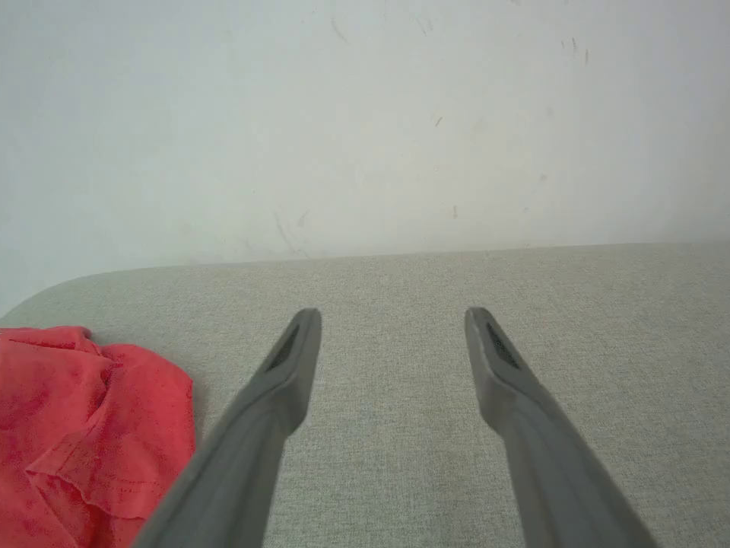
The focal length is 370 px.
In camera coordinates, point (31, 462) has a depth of 22 centimetres.
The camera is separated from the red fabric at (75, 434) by 22 centimetres.
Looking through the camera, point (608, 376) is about 25 centimetres away.
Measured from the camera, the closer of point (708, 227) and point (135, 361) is point (135, 361).
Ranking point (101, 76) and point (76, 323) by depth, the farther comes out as point (101, 76).
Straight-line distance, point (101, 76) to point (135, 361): 39 centimetres.
